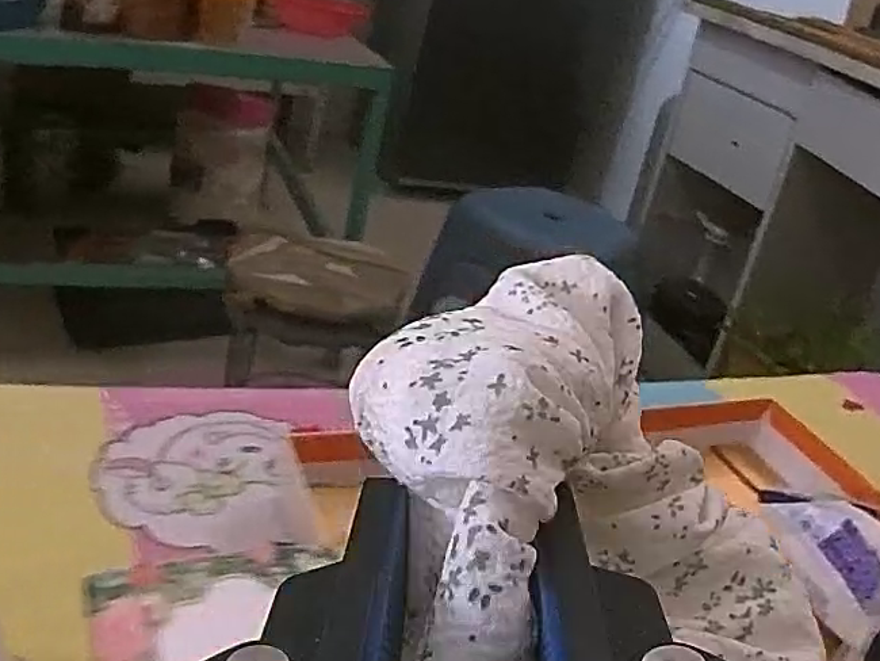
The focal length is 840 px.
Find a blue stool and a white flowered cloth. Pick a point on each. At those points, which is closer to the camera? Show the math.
Blue stool: at (492, 230), depth ≈ 122.3 cm
White flowered cloth: at (515, 396), depth ≈ 10.7 cm
Depths: 10.7 < 122.3
Answer: white flowered cloth
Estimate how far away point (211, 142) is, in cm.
176.6
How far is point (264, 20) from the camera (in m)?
1.418
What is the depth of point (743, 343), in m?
1.445
